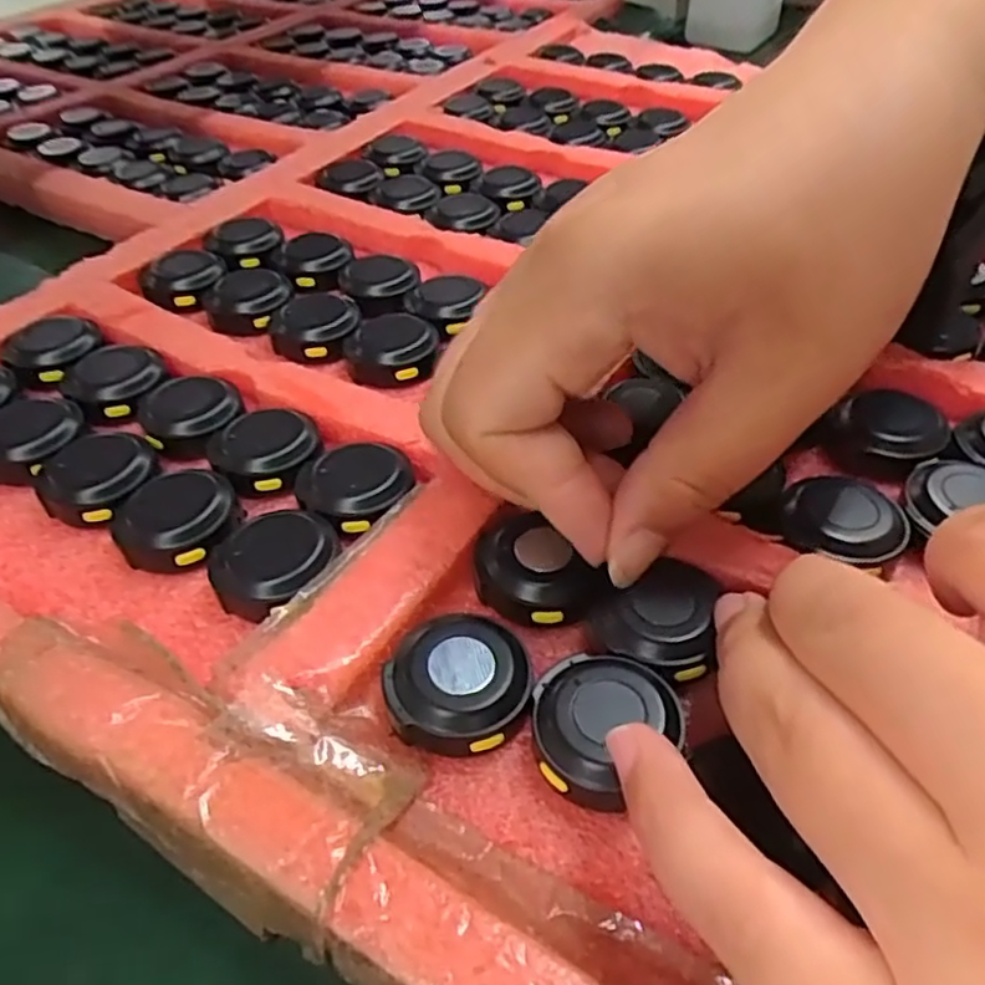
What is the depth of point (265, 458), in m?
0.221
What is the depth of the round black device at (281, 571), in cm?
19.5
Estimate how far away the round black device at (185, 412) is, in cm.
23.7
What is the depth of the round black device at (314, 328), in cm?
27.1
